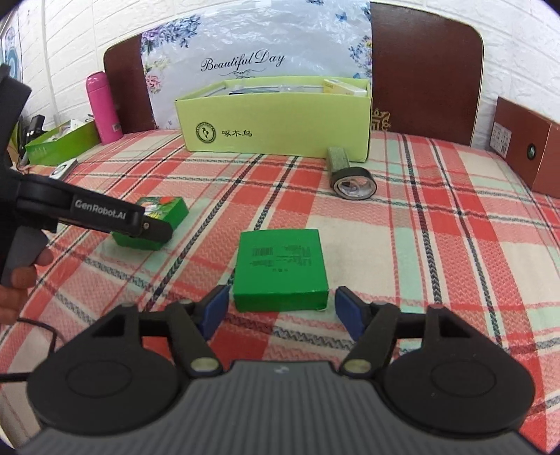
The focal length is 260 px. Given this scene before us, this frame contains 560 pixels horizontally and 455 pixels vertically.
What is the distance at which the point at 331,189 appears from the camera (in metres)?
0.281

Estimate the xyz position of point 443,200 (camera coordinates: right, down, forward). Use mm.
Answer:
(186, -29, 254)

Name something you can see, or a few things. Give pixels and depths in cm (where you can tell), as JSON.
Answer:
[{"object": "green tray", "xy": [60, 144]}, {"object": "small olive box", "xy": [338, 158], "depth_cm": 29.0}, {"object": "light green open carton", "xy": [277, 126], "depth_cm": 32.3}, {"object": "pink bottle", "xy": [103, 107], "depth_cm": 49.3}, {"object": "plain green box", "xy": [282, 270], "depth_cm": 16.8}, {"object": "brown box", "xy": [529, 151]}]

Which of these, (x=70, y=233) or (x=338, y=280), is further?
(x=70, y=233)

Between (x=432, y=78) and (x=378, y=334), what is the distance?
463mm

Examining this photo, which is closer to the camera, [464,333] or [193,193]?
[464,333]

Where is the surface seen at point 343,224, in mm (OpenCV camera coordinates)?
(58, -1, 234)

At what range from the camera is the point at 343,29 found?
1.111 feet

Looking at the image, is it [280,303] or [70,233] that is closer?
[280,303]

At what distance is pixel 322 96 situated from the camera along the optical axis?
0.278 m

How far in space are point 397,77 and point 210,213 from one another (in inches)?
15.10

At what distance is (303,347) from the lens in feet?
0.476

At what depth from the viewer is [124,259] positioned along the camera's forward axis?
20.9cm

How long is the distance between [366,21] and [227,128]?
30.2cm

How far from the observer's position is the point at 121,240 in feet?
0.718

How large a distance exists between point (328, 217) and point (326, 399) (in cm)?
20.5

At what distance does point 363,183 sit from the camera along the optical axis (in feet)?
0.836

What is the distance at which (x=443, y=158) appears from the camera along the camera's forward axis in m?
0.324
